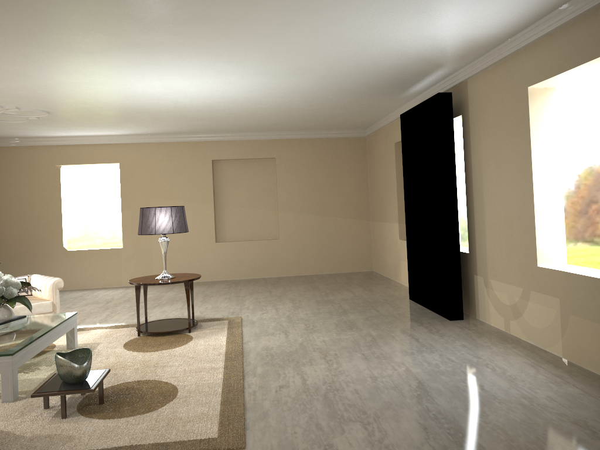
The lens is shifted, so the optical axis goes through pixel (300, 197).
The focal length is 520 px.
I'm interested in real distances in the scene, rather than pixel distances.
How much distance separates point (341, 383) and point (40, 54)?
10.6 feet

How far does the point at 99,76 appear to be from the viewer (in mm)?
4613

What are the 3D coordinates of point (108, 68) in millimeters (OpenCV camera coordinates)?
(-1616, -1084, 4384)

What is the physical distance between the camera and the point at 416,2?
3.22 meters

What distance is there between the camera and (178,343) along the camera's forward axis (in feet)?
14.6

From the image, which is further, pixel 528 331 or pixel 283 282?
pixel 283 282

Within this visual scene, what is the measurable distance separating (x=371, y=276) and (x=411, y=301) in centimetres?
209

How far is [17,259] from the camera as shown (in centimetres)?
798

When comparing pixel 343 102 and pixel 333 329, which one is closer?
pixel 333 329

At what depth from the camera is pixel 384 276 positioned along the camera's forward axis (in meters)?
7.95

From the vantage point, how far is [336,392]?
3.13m

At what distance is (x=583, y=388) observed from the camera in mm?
3017

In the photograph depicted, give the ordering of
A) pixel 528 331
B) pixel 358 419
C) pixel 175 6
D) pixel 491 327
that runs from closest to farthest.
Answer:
1. pixel 358 419
2. pixel 175 6
3. pixel 528 331
4. pixel 491 327

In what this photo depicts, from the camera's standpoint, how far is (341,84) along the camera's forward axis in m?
5.31

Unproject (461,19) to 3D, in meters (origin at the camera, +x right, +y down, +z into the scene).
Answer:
(1.11, -1.22, 3.56)

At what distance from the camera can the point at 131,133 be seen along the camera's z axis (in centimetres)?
798

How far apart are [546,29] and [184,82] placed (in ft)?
10.3

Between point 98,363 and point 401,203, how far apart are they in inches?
178

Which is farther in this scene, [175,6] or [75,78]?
[75,78]

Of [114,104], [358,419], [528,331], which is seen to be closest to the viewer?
[358,419]

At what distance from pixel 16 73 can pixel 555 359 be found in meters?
4.77

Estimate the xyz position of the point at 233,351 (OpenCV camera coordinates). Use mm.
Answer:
(-526, 1219, 4107)

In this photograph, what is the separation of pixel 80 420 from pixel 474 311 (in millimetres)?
3539
